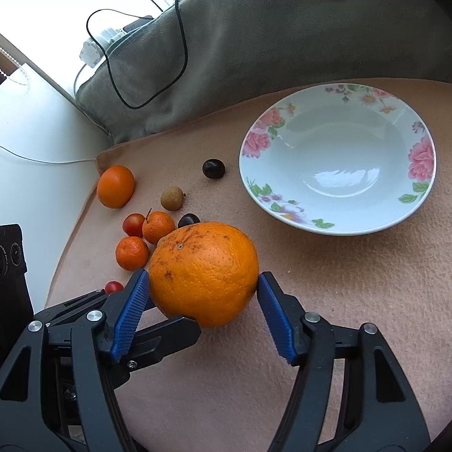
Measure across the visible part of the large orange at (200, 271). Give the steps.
True span ≈ 6.5 cm
Edge pixels: (150, 257), (256, 287)
Span in the image = √((256 − 150)² + (287 − 257)²) = 110 px
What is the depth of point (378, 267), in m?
0.10
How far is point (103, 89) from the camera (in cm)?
33.3
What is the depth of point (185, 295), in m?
0.10
